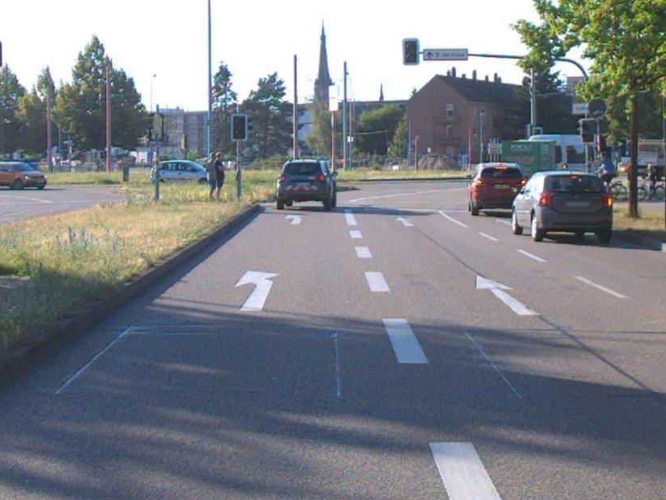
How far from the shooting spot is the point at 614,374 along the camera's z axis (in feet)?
32.8

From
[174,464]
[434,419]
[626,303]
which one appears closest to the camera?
[174,464]

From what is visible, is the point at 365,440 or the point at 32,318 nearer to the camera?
the point at 365,440

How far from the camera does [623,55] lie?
32072 millimetres

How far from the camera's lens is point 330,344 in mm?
11602

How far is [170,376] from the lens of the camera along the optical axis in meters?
9.81

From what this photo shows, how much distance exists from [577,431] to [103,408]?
300cm

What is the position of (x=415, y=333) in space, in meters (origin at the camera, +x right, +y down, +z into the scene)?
(0.77, 0.75, 12.32)

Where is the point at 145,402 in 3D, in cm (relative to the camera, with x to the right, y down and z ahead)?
(-125, 97, 872)

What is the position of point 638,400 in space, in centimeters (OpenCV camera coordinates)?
(206, 97, 889)

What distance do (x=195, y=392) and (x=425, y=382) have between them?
5.57 feet

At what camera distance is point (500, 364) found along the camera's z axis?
10.4 meters

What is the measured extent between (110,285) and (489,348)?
4.77 metres

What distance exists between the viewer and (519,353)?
11146 mm

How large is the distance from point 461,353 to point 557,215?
16.5m

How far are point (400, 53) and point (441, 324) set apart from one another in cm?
3781

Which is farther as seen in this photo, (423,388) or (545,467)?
(423,388)

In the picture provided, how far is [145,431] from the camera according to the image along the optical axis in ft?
25.6

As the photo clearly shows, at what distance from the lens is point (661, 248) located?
25.8m

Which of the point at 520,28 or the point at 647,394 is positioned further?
the point at 520,28

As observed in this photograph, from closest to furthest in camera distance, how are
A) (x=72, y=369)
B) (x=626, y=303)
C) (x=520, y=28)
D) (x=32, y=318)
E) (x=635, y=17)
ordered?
(x=72, y=369), (x=32, y=318), (x=626, y=303), (x=635, y=17), (x=520, y=28)

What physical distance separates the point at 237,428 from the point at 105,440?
828 mm

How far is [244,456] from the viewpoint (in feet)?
23.3
